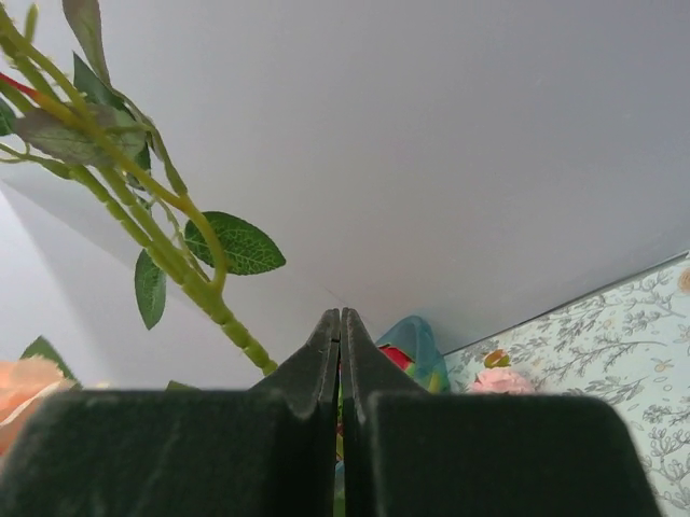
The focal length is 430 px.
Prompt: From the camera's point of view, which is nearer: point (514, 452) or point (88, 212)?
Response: point (514, 452)

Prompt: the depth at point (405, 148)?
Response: 20.2 inches

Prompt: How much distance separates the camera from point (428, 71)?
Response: 17.2 inches

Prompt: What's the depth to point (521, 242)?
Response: 21.2 inches

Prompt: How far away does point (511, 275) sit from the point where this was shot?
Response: 22.9 inches

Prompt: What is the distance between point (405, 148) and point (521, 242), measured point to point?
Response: 7.5 inches

